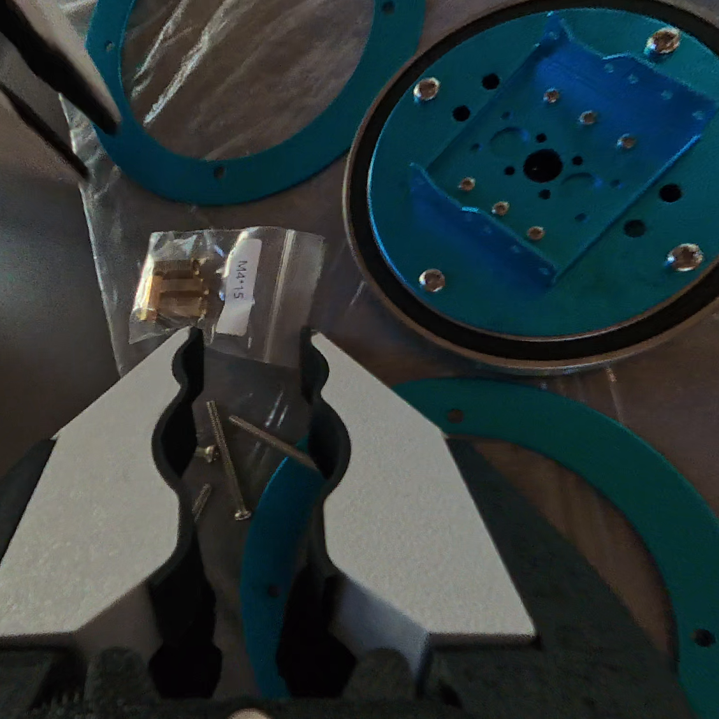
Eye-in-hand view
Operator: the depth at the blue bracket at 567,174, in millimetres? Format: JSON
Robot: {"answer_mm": 134}
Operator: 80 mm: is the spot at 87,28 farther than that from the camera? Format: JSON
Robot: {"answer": true}
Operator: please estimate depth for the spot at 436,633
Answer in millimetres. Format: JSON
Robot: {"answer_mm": 64}
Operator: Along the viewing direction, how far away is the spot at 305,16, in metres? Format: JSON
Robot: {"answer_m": 0.175}
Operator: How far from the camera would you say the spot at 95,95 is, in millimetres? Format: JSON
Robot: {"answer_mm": 136}
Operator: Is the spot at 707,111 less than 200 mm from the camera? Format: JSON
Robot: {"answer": true}
